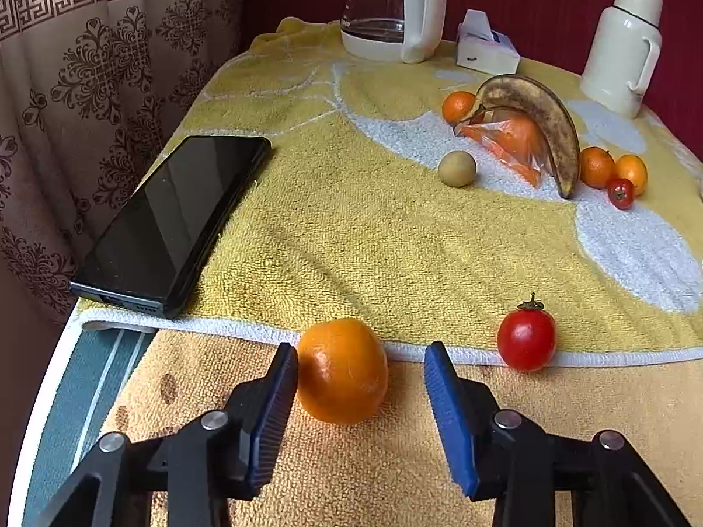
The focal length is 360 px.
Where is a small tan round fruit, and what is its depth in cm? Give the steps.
Position in the image: (456, 170)
Edge pixels: (457, 150), (457, 187)
Apparent span = 187 - 150 = 37 px
Real span: about 2.6 cm
Depth = focal length * real span / apparent span = 360 * 2.6 / 37 = 25.3 cm
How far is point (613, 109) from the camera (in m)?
0.463
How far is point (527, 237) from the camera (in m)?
0.221
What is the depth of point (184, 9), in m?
0.532
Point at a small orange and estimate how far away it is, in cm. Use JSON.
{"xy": [343, 360], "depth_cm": 11.9}
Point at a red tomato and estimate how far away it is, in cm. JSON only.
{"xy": [528, 331], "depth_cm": 14.2}
